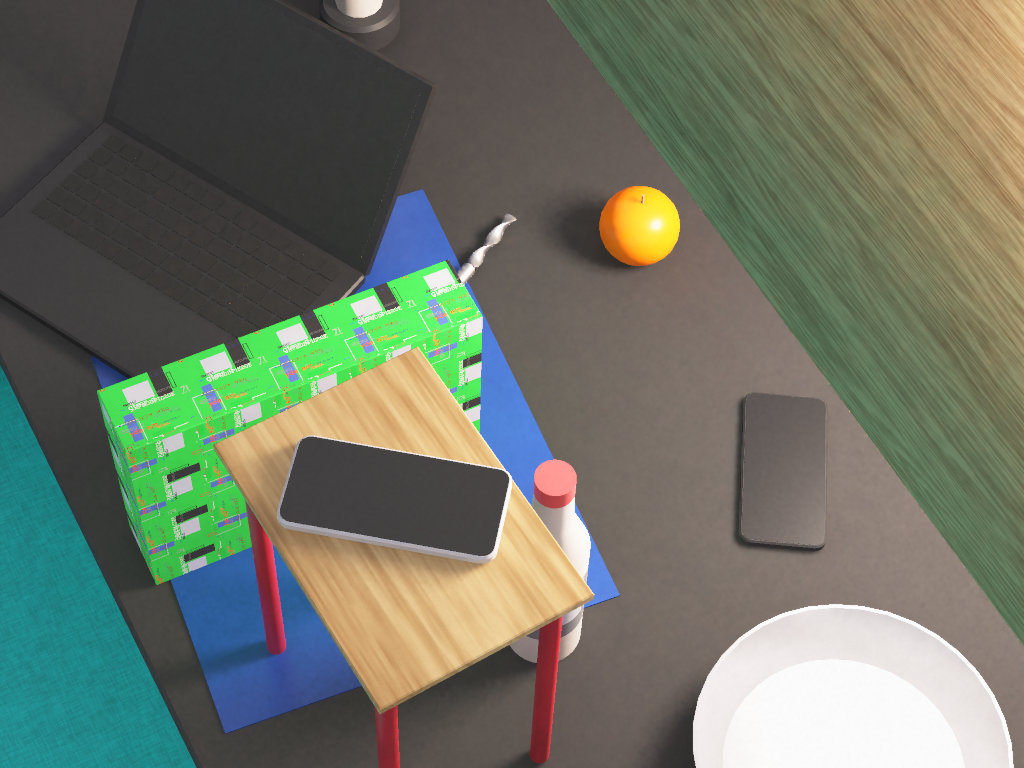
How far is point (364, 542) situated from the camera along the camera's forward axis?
140.8 centimetres

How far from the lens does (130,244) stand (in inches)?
73.87

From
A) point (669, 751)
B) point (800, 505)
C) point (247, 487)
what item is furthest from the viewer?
point (800, 505)

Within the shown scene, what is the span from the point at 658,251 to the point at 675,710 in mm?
421

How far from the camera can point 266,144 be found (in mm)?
1878

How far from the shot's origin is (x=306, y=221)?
1.879m

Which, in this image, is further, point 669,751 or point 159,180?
point 159,180

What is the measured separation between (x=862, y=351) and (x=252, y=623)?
820 millimetres

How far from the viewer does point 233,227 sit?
1.890 meters

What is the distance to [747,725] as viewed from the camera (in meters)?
1.645

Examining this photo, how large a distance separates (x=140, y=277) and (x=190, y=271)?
0.143 ft

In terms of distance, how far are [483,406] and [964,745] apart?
0.484 metres

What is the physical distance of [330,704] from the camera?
1651mm

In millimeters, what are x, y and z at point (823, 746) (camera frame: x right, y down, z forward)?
(239, 278, 1637)

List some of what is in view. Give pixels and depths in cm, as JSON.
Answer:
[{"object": "laptop", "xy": [216, 184], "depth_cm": 191.5}]

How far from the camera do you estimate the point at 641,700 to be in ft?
5.444

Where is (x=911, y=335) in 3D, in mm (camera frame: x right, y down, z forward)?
(397, -48, 2117)

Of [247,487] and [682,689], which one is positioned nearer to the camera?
[247,487]
